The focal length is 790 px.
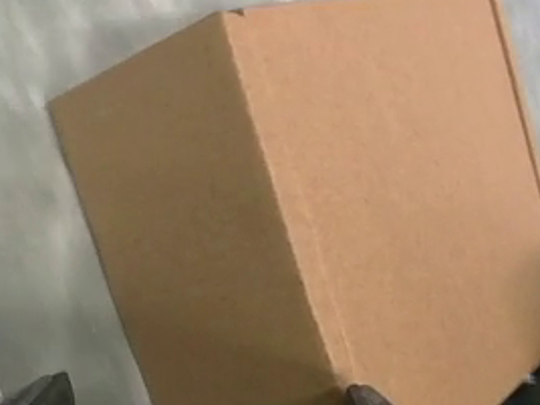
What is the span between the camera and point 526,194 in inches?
8.83

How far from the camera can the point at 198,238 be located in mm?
166

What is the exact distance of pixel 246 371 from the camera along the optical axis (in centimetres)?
16.6

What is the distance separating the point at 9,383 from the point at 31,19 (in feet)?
0.278

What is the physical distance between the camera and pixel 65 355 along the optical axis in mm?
174

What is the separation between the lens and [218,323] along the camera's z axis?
16.8 cm

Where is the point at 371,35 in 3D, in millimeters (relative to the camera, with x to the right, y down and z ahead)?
(23, -37, 184)

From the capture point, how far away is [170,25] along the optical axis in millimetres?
223

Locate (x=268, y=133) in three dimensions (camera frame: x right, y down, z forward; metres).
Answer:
(0.000, -0.013, 0.153)

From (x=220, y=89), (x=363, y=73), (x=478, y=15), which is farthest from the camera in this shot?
(x=478, y=15)

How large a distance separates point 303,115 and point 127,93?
1.46 inches

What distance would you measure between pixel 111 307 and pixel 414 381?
73mm

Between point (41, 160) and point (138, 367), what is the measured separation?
0.054 meters

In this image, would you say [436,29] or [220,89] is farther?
[436,29]

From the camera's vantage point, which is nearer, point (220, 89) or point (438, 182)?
point (220, 89)

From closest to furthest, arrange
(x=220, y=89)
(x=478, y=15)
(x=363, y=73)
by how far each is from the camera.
1. (x=220, y=89)
2. (x=363, y=73)
3. (x=478, y=15)

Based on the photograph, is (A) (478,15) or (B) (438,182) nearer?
(B) (438,182)

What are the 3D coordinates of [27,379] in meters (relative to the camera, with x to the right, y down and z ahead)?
(-0.053, 0.038, 0.166)

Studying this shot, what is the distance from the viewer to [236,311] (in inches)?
6.46

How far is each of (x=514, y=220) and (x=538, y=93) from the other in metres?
0.219

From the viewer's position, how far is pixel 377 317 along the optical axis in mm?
165

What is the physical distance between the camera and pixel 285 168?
0.506 feet
